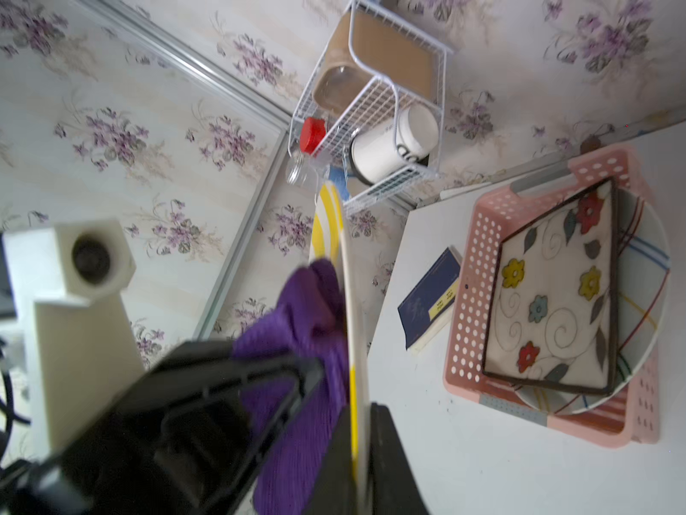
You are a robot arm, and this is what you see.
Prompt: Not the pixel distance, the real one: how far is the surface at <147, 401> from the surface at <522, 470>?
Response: Roughly 16.8 in

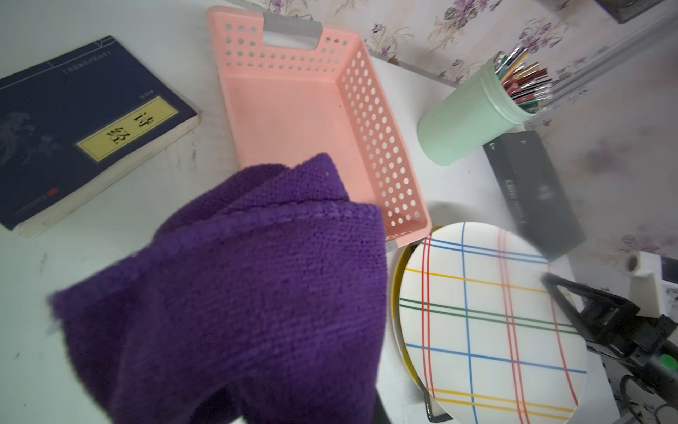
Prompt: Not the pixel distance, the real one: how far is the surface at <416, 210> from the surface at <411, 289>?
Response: Roughly 4.0 in

